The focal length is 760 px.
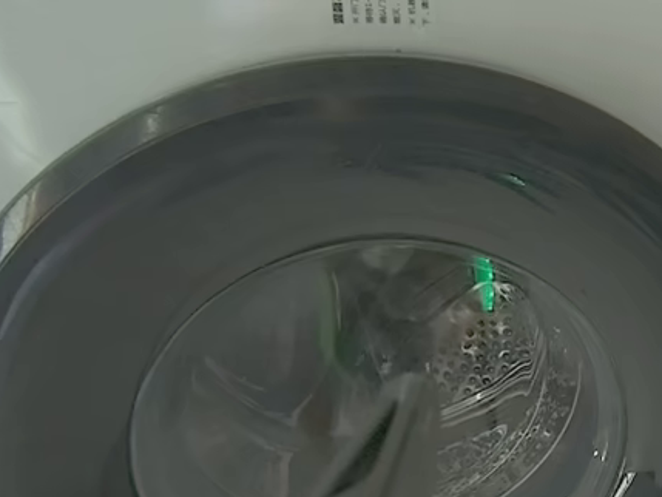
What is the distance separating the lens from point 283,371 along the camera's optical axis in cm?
44.9

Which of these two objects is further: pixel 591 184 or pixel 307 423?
pixel 307 423

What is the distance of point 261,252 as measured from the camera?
395 mm

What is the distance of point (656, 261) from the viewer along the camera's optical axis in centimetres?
35.2

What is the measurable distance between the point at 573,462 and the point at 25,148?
320 mm

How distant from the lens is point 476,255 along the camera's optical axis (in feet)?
1.265

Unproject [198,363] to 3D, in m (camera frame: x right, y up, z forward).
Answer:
(-0.068, -0.062, 0.434)

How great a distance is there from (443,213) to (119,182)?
14.1 centimetres

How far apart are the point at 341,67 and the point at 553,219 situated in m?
0.118

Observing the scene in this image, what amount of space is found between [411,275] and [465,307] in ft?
0.120

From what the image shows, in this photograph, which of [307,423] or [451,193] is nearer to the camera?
[451,193]

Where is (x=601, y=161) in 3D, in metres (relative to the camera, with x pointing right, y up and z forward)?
(0.122, 0.042, 0.339)

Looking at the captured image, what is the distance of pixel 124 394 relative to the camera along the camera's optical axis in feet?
1.370

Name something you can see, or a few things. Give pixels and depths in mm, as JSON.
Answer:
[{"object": "door", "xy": [585, 389], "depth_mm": 418}]

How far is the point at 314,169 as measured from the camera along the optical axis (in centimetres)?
36.9

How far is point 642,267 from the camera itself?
0.354m

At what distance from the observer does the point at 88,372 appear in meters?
0.405

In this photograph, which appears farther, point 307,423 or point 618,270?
point 307,423
